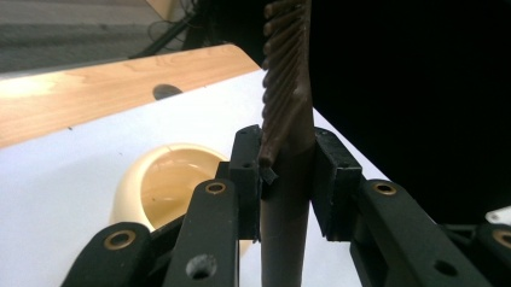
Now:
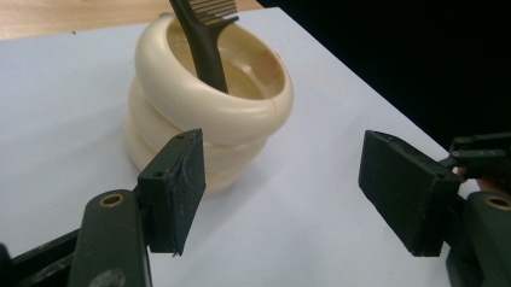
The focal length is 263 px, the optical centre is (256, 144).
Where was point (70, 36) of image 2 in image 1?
[67, 133]
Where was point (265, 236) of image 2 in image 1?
out of view
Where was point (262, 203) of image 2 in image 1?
out of view
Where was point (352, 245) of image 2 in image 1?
out of view
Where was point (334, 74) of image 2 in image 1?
hidden
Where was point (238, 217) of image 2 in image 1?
out of view
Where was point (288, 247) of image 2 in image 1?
out of view
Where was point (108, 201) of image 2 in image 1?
on the gripper
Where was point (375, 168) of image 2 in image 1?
on the gripper
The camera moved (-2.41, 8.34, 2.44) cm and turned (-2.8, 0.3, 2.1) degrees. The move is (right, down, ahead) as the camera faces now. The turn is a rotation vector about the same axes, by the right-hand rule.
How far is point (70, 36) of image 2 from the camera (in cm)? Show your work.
Match in image 1: (67, 133)
Lens distortion: small
Corrected for the turn = (67, 133) rotated by (2.8, -0.3, -2.1) degrees = (64, 127)
Disparity in y = 127 − 36 = 91 px
Pixels from centre = 127 − 144 = -17 px
Depth = (focal length × move down − pixels from centre × move ahead) / disparity = (263 × 8.34 − (-17) × 2.44) / 91 = (2193.42 − (-41.48)) / 91 = 2234.9 / 91 = 24.6 cm
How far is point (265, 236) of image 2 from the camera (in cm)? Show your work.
Match in image 1: out of view, so can't triangulate
Depth by eye ≈ 21.3 cm
